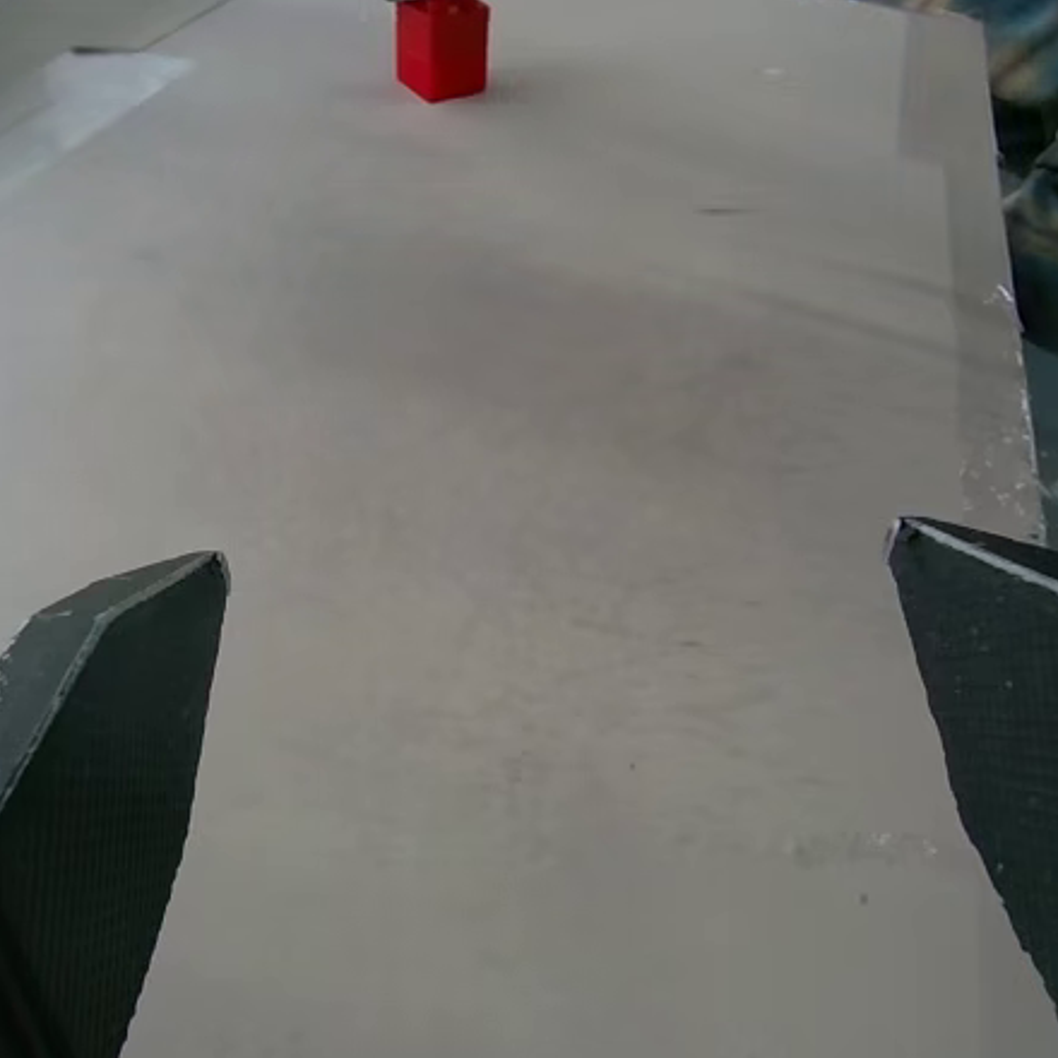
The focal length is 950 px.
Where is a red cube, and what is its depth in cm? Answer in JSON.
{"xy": [443, 27], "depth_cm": 38.3}
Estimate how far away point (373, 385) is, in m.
0.26
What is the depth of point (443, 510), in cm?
22.5
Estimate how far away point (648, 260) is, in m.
0.32
